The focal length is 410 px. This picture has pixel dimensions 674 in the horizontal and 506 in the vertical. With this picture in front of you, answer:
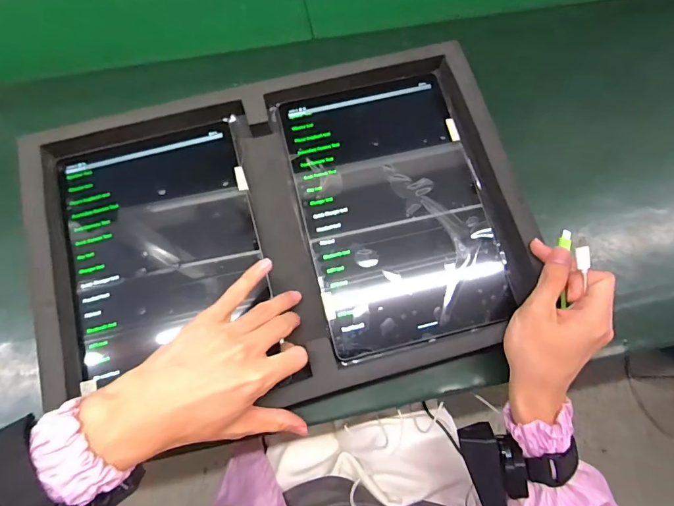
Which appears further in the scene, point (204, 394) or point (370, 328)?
point (370, 328)

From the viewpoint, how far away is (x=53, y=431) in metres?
0.24

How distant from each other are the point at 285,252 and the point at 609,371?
1018 mm

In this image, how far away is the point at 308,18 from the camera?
1.540 ft

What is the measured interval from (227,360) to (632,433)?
1.23 metres

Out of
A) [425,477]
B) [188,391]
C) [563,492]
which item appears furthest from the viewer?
[425,477]

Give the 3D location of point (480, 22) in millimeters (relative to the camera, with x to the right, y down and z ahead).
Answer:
(166, -266, 473)

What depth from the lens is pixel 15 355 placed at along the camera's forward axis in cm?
36.2

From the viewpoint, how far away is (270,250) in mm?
375

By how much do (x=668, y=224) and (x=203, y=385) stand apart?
1.513 feet

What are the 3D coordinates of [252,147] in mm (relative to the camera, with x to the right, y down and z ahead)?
(-82, -103, 398)

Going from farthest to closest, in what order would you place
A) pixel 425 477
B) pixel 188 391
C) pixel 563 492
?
pixel 425 477 > pixel 563 492 > pixel 188 391

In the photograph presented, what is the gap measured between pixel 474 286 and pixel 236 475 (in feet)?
1.33

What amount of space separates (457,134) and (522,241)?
122 millimetres

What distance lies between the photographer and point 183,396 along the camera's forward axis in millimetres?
260

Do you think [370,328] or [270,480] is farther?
[270,480]

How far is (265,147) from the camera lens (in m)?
0.40

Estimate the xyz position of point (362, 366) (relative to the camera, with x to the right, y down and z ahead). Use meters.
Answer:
(0.021, 0.091, 0.330)

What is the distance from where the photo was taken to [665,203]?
42.8 centimetres

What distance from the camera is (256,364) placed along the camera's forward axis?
28.4 cm

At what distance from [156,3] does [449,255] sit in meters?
0.45

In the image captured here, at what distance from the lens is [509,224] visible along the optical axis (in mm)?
372

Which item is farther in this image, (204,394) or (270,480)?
(270,480)
